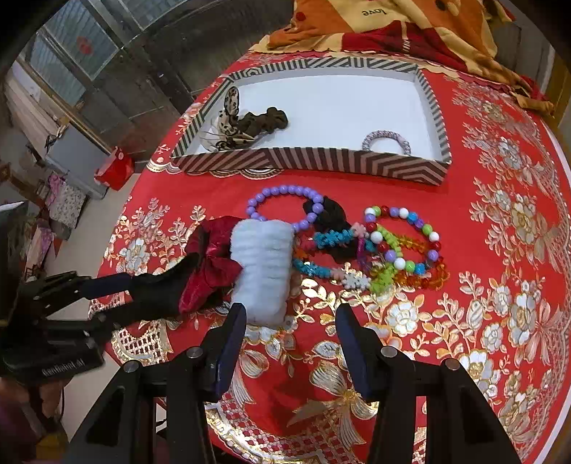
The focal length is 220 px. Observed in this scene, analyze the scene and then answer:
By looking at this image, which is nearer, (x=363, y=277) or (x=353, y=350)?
(x=353, y=350)

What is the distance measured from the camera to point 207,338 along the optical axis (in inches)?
3.27

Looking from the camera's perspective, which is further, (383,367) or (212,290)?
(212,290)

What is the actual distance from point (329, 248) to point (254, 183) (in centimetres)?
11.5

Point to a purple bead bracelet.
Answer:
(281, 193)

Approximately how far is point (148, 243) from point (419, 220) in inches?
12.48

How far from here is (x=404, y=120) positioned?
0.742ft

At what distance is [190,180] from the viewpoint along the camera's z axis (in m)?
0.282

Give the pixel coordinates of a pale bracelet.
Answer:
[386,140]

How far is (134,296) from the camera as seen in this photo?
0.183 meters

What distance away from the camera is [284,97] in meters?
0.305

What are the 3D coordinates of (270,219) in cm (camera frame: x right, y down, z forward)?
(-1.5, -1.3, 22.0)

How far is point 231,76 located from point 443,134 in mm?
369

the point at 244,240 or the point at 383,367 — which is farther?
the point at 244,240

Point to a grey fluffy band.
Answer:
[263, 270]

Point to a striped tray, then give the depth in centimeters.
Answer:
(314, 163), 21.5 centimeters

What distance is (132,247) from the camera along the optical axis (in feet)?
0.885

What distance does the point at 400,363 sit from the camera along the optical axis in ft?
0.203

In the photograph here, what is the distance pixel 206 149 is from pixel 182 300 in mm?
223

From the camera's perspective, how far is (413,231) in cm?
17.6

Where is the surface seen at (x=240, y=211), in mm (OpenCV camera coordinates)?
(-48, -23, 235)
